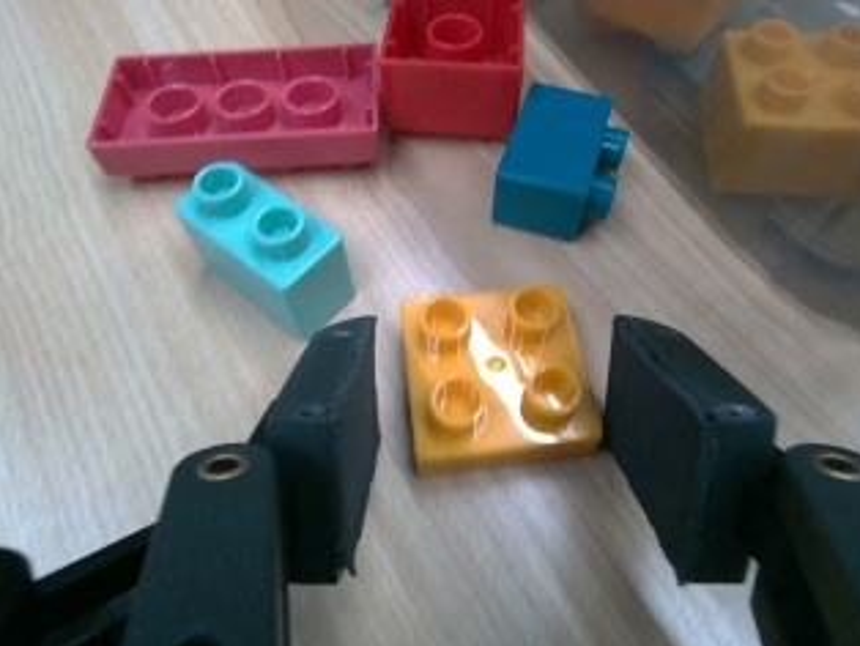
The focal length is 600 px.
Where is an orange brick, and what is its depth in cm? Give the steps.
Pixel: (505, 406)
Opposite edges: (409, 387), (583, 367)
Apparent span = √((583 - 409)² + (387 - 367)²) = 175 px
Actual span ≈ 2.7 cm
Depth = focal length × actual span / apparent span = 600 × 2.7 / 175 = 9.3 cm
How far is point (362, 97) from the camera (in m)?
0.146
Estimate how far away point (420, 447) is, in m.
0.098
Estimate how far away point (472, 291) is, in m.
0.125
